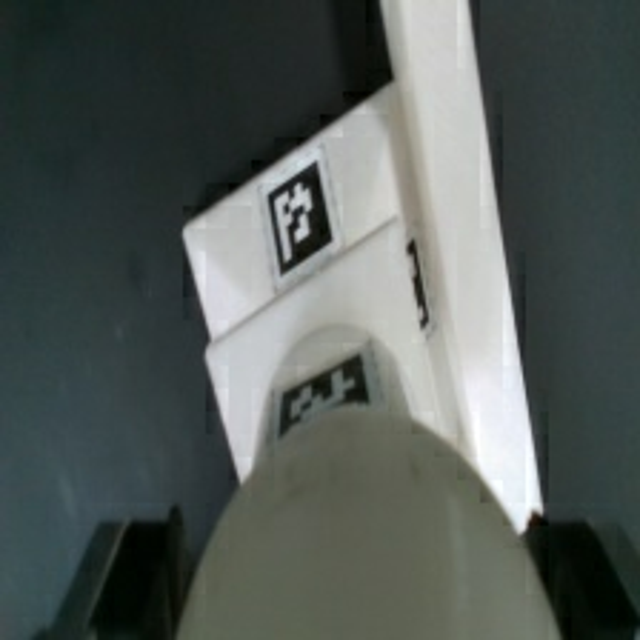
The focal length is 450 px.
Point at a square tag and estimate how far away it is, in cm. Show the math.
Pixel: (298, 201)
Edge pixels: (271, 222), (333, 212)
Size in the image = √((333 − 271)² + (222 − 212)²) = 63 px
Actual size ≈ 2.3 cm
Depth = focal length × actual size / size in the image = 450 × 2.3 / 63 = 16.4 cm
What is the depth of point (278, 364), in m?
0.123
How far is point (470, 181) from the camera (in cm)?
15.0
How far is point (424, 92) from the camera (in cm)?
14.5
